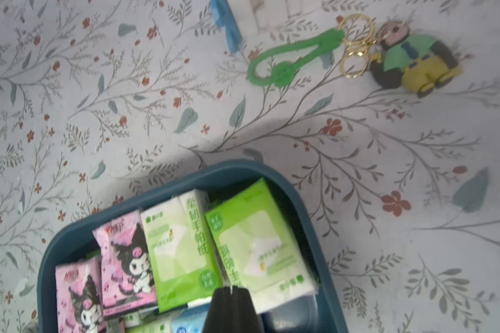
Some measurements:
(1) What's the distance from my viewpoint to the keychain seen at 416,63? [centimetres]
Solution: 17.6 centimetres
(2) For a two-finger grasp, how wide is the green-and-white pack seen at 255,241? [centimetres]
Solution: 5.2 centimetres
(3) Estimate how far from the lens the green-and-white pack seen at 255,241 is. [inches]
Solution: 6.2 inches
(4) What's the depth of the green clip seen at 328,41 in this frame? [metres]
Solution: 0.214 metres
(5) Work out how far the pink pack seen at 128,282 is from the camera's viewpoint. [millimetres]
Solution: 183 millimetres
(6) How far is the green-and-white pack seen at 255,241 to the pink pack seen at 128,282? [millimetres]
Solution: 108 millimetres
